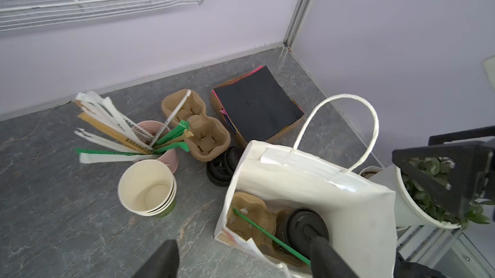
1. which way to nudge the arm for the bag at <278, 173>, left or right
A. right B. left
A
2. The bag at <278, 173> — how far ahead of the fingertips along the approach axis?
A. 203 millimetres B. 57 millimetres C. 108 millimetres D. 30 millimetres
A
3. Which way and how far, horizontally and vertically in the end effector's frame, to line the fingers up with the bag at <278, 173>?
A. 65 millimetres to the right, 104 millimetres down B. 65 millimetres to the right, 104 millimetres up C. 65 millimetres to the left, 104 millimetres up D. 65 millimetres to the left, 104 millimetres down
A
